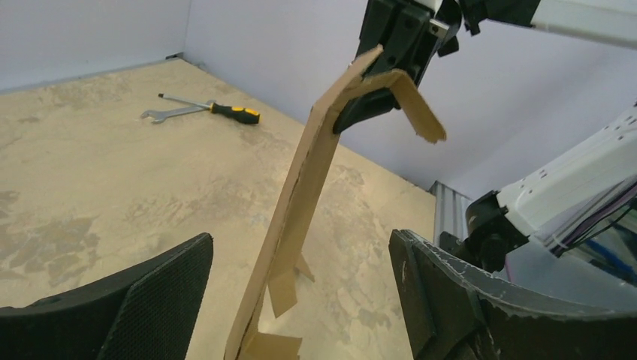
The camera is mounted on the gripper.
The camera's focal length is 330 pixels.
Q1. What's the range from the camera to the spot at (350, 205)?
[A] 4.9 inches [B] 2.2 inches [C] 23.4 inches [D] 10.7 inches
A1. C

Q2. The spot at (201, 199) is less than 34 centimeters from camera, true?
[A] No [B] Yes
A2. A

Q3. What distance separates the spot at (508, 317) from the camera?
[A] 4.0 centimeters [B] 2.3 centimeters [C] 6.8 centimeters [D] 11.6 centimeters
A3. C

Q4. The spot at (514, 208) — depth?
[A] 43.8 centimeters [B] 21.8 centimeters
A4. A

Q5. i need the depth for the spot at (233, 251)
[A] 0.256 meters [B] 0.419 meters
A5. B

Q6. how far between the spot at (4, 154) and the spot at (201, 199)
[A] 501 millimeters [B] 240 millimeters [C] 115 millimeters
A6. B

